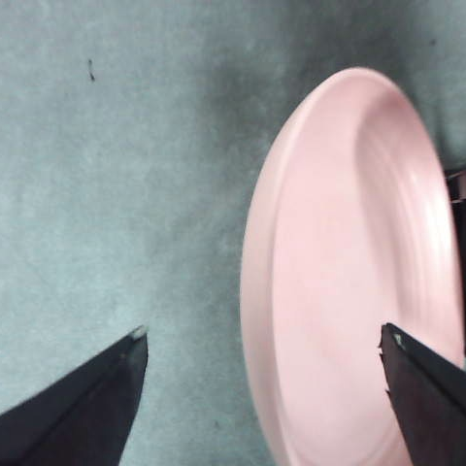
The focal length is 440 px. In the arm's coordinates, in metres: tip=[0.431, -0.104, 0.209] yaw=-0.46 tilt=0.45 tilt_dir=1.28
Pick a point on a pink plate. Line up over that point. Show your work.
Pink plate: pixel (349, 248)
Going straight down, the gripper lands at: (273, 331)
Offset right in the image ≈ 0.035 m
Offset up in the image ≈ 0.031 m
Image right, in the arm's axes = (cos(yaw), sin(yaw)) = (cos(-0.46), sin(-0.46)) = (0.896, -0.444)
Image up, in the arm's axes = (-sin(yaw), cos(yaw)) = (0.444, 0.896)
Move = offset right * image right + offset up * image up = 0.035 * (0.896, -0.444) + 0.031 * (0.444, 0.896) = (0.045, 0.012) m
New position = tip + move = (0.431, -0.104) + (0.045, 0.012) = (0.476, -0.092) m
Distance to move = sqrt(0.045^2 + 0.012^2) = 0.047 m
Lined up to begin with (within 0.02 m)? 0.047 >= 0.02, so no
